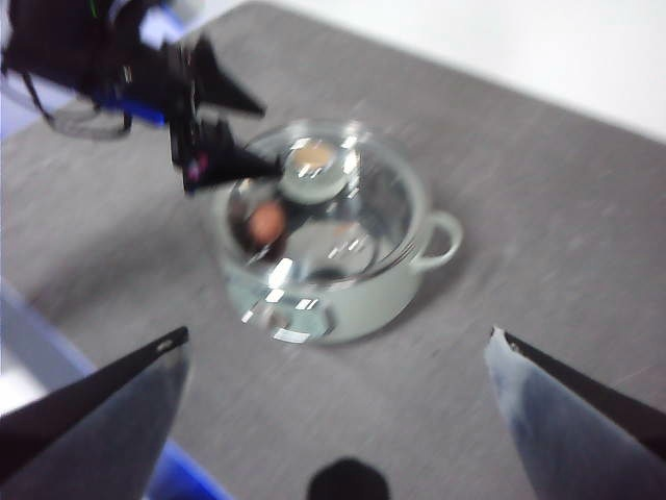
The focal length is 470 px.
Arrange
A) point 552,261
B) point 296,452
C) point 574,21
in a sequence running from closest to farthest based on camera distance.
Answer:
point 296,452
point 552,261
point 574,21

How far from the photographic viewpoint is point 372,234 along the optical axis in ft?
1.944

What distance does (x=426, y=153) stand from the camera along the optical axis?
725mm

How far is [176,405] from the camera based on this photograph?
0.117m

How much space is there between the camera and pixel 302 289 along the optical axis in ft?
1.429

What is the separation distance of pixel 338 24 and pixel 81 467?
100.6cm

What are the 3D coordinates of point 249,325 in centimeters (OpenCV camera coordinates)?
(-11.0, 9.2, 56.2)

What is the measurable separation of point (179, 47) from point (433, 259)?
0.296 metres

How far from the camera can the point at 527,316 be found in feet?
1.837

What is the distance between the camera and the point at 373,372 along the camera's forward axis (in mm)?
524

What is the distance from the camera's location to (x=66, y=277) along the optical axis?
2.000 ft

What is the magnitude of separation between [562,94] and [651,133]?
14.8 centimetres

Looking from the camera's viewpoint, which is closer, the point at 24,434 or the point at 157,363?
the point at 24,434

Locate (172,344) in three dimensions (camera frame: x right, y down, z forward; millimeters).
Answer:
(-40, 23, 112)

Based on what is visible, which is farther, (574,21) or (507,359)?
(574,21)

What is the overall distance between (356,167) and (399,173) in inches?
2.26

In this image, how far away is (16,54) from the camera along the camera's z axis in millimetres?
338
